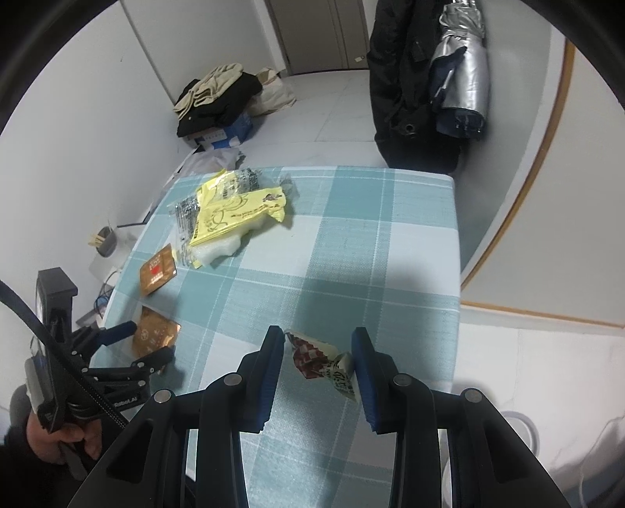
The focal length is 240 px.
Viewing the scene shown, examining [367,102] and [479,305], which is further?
[367,102]

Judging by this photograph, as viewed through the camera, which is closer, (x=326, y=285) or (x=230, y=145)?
(x=326, y=285)

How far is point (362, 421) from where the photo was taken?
152mm

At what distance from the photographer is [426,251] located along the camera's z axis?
8.00 inches

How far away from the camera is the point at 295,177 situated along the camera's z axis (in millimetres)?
286

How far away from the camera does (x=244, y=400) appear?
70 mm

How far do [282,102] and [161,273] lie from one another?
1.515 metres

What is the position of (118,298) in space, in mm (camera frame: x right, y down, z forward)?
(-297, 40, 265)

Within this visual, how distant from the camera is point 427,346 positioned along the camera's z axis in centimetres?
16.7

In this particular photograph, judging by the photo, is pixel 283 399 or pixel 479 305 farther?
pixel 479 305

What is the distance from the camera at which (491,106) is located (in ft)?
0.624

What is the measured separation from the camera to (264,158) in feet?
3.485

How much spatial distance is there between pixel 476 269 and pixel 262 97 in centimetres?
147.3

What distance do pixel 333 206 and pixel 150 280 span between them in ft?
0.816

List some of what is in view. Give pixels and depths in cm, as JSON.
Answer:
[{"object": "hanging black coat", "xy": [406, 77], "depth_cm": 25.0}, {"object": "crumpled red-checked wrapper", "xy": [324, 363], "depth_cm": 11.9}, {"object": "box", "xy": [233, 132], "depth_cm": 112.5}, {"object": "table", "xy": [370, 253], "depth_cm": 21.6}, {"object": "red heart", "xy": [156, 271], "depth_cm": 26.4}]

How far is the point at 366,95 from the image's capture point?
1262mm

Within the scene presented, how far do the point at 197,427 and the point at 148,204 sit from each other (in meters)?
1.279

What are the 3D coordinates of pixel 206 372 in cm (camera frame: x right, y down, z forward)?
(-10.6, 9.5, 19.6)
